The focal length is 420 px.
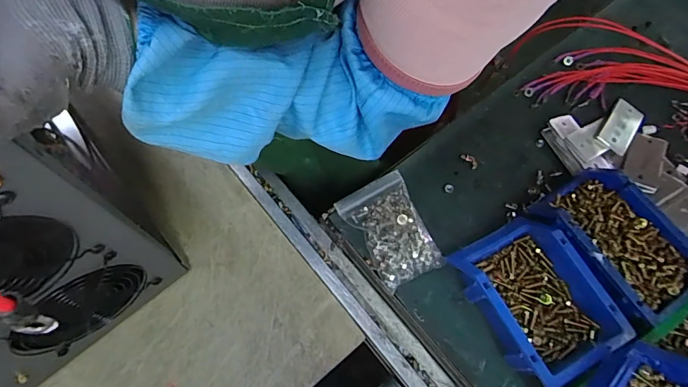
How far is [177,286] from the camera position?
49.5 cm

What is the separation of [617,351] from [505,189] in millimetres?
210

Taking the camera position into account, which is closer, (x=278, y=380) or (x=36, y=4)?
(x=36, y=4)

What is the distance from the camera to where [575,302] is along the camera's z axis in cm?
43.8

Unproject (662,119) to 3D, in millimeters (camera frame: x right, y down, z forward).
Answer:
(436, -101, 573)

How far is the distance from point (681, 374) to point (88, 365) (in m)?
0.56

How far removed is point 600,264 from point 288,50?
0.37m

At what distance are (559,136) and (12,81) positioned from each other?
1.830ft

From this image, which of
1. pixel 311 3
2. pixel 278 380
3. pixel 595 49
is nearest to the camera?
pixel 311 3

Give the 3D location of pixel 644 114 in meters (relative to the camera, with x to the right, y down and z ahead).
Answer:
(0.417, -0.109, 0.580)

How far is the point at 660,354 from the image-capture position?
0.37 metres

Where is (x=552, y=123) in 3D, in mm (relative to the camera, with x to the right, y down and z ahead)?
(275, -92, 554)

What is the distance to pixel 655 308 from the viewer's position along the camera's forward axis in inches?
16.14

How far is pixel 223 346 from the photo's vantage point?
1.554 feet

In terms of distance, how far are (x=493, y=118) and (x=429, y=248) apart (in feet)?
0.72

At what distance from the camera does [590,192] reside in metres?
0.49

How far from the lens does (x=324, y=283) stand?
0.51 meters

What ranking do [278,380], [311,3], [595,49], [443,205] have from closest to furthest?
1. [311,3]
2. [278,380]
3. [443,205]
4. [595,49]

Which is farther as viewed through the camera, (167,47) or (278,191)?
(278,191)

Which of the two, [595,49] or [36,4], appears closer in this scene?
[36,4]

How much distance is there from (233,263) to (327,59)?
321 mm

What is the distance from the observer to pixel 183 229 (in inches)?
20.62

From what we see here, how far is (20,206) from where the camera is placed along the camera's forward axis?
255 mm
